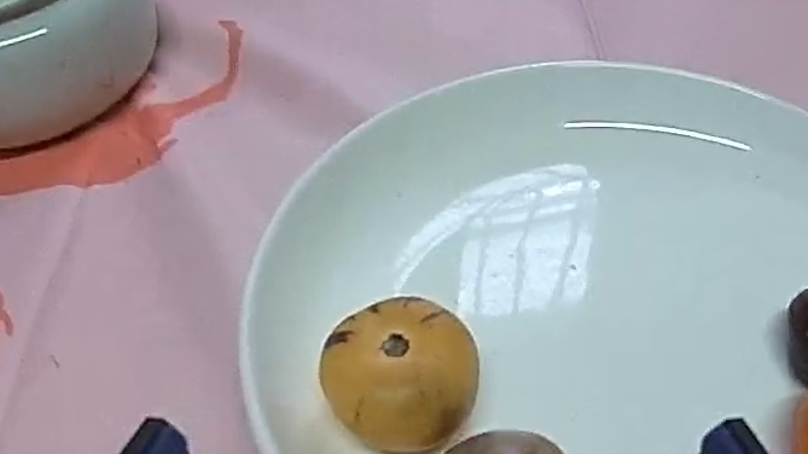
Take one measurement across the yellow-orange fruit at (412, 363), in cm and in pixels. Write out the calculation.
Physical span ≈ 4.6 cm
Opposite edges: (348, 432), (456, 317)
Span in pixels = √((456 - 348)² + (432 - 317)²) = 158 px
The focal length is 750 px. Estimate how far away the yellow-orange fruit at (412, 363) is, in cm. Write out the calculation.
Distance = focal length × physical span / span in pixels = 750 × 4.6 / 158 = 21.8 cm
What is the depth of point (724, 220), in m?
0.285
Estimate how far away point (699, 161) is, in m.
0.303
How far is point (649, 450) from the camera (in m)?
0.215
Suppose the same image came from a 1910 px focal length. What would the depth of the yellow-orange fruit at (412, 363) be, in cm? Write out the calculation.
Distance = focal length × physical span / span in pixels = 1910 × 4.6 / 158 = 55.6 cm
